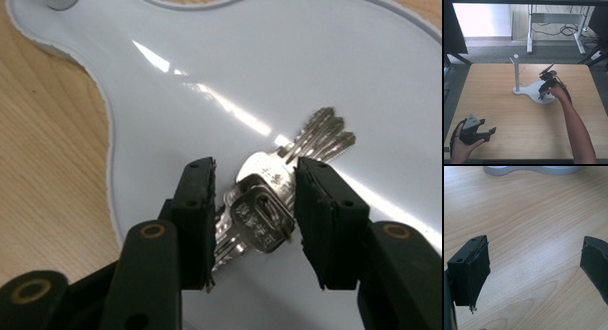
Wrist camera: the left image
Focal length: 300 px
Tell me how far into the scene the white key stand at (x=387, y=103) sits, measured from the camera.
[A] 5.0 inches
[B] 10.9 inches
[A] 5.0 inches

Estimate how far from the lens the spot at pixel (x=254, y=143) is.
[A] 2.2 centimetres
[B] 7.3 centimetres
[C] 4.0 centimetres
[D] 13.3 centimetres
[D] 13.3 centimetres

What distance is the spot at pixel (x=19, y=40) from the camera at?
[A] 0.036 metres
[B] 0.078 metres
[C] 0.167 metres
[C] 0.167 metres

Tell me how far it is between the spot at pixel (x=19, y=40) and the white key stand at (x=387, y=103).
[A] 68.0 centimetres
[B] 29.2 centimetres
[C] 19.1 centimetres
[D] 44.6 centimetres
[C] 19.1 centimetres

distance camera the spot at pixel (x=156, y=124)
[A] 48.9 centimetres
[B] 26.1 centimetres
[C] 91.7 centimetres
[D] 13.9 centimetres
[D] 13.9 centimetres

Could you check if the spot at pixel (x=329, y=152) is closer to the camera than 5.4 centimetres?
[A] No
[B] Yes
[A] No

